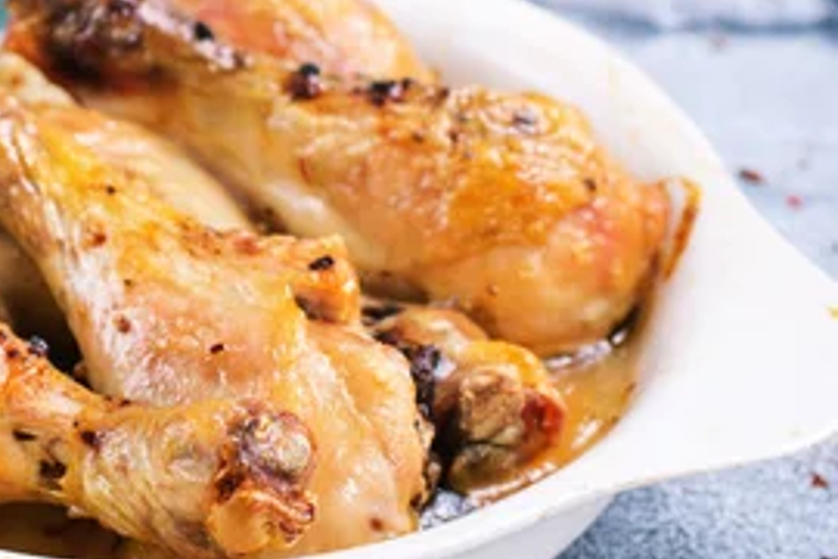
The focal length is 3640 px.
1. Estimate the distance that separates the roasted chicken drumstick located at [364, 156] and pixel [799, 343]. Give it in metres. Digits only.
0.086
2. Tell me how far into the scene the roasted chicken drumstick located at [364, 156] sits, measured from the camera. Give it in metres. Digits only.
0.645
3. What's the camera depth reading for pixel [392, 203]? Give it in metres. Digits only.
0.642
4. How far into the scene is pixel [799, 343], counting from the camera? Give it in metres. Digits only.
0.602
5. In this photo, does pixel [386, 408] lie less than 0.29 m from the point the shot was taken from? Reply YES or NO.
NO
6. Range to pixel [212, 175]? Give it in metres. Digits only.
0.665
